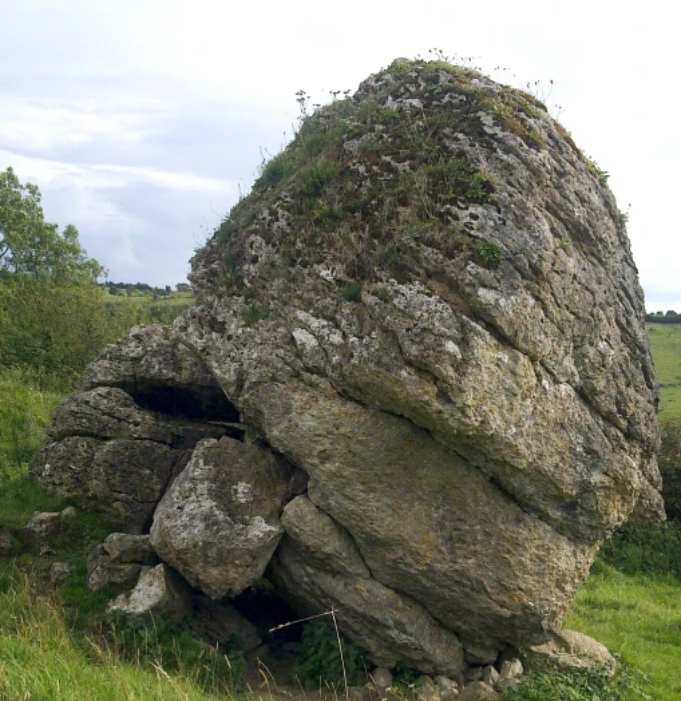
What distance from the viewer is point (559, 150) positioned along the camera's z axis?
12071 millimetres

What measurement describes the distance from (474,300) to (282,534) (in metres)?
4.80

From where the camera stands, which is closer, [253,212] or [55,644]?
[55,644]

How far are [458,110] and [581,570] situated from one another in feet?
26.2

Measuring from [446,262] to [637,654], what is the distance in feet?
25.2

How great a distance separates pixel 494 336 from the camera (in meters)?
9.73

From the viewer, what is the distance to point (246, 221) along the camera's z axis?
12.5 meters

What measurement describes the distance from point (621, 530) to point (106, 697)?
1537 centimetres

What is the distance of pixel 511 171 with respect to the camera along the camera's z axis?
10.9 m

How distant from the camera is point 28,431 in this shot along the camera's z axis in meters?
17.9

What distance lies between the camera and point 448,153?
11129 millimetres

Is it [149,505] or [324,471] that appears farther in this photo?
[149,505]

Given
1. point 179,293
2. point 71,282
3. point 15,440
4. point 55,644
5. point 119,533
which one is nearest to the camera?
point 55,644

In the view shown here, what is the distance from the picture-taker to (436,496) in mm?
10194

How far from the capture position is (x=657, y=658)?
1138cm

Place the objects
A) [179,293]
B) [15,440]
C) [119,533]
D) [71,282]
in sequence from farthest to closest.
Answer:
[179,293] > [71,282] > [15,440] > [119,533]

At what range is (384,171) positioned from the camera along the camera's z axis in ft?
36.8

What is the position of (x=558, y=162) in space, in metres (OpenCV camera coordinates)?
(3.77, -3.25, 11.75)

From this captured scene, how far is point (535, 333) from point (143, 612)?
7211 millimetres

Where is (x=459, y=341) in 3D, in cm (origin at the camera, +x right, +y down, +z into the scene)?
(166, -12, 942)

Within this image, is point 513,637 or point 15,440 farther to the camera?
point 15,440

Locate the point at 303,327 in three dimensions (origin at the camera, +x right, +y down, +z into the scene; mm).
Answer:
(-573, -358, 10574)

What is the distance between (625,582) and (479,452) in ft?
30.0
